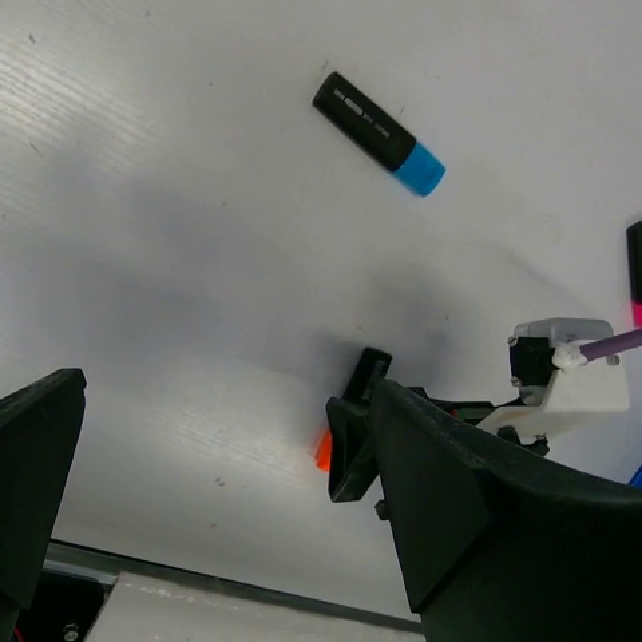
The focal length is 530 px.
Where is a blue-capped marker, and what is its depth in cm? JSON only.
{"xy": [341, 100], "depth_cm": 32.8}
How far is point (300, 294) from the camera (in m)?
0.377
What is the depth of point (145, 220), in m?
0.329
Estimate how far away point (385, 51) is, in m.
0.339
